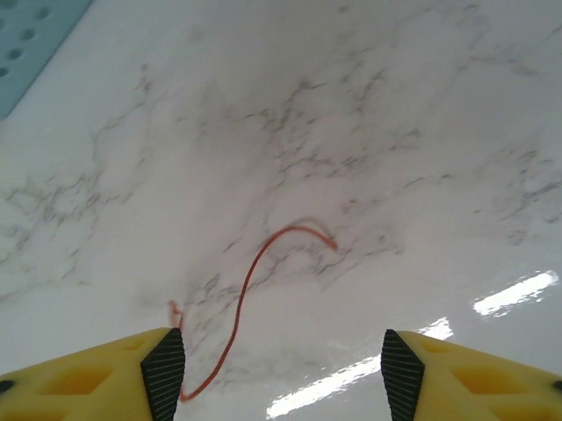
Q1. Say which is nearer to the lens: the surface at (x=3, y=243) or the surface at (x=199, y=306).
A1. The surface at (x=199, y=306)

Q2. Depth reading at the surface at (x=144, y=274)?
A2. About 0.212 metres

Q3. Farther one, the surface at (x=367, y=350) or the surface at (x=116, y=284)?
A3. The surface at (x=116, y=284)

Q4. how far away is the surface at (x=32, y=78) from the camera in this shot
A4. About 0.210 metres

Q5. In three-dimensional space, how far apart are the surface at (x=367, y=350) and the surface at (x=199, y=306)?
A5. About 0.097 metres

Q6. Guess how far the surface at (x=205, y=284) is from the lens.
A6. About 0.199 metres

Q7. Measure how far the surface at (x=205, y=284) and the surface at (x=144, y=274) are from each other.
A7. About 0.042 metres

